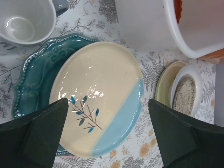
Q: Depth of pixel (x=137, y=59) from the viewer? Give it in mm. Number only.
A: 352
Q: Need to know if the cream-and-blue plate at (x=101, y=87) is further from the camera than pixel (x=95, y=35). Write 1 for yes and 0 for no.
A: 0
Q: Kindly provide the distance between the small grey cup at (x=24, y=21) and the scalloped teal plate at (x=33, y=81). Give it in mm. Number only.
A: 98
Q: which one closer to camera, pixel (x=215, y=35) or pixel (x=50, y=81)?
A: pixel (x=50, y=81)
